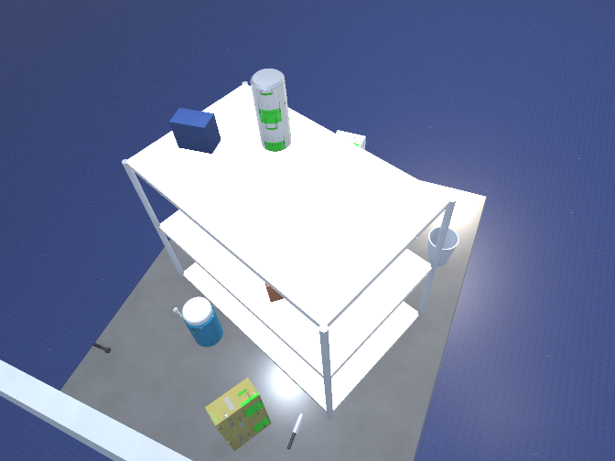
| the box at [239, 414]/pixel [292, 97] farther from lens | Pixel [292, 97] |
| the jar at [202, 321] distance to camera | 92.0 cm |
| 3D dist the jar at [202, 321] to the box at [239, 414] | 21.5 cm |
